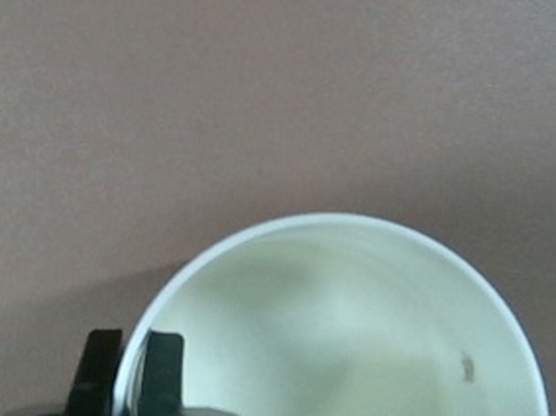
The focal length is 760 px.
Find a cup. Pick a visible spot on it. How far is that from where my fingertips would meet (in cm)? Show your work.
Where the fingertips would meet: at (133, 406), depth ≈ 16.4 cm
Cup: at (342, 326), depth ≈ 19.0 cm
Ahead = object depth − fingertip depth = 19.0 − 16.4 = 2.6 cm
Right of the fingertips ≈ 5.1 cm
Down from the fingertips ≈ -1.0 cm
Distance = √(ahead² + right² + down²) = √(2.6² + 5.1² + (-1.0)²) = 5.8 cm
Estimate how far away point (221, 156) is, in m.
0.22
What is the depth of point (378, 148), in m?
0.22
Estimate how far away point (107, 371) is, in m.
0.15
